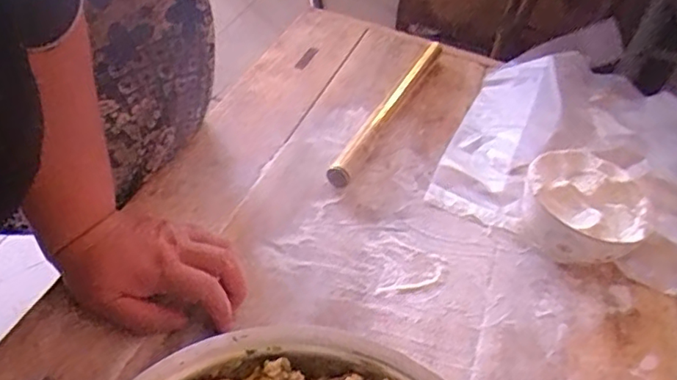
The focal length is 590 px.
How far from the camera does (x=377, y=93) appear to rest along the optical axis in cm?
72.1

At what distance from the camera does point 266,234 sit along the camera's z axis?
53.4 cm

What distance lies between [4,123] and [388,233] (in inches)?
12.99

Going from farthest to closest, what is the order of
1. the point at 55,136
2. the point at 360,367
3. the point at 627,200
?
1. the point at 627,200
2. the point at 55,136
3. the point at 360,367

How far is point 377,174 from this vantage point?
61.5 centimetres

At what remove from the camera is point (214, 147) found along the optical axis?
24.18 inches

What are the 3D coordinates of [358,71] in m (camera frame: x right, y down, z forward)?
(0.026, -0.150, 0.747)

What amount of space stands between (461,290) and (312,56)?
0.39 meters

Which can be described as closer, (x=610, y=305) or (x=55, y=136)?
(x=55, y=136)

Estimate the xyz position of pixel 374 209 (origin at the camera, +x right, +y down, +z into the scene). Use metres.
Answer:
(0.036, 0.019, 0.582)

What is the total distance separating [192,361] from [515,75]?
564mm

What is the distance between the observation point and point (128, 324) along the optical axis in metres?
0.43

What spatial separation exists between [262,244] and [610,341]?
30.8cm

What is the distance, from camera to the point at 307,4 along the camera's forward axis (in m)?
1.52

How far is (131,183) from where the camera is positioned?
1.838 ft

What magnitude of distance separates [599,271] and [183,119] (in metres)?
0.41

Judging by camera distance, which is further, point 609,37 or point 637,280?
point 609,37

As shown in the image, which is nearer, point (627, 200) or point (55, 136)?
point (55, 136)

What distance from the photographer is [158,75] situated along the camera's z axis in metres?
0.50

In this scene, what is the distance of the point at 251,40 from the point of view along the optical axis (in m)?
1.61

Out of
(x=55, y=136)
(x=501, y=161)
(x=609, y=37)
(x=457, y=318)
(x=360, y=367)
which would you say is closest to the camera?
(x=360, y=367)

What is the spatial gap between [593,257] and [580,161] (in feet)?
0.33

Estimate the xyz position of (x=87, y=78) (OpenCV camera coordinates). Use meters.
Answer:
(-0.186, -0.082, 0.437)
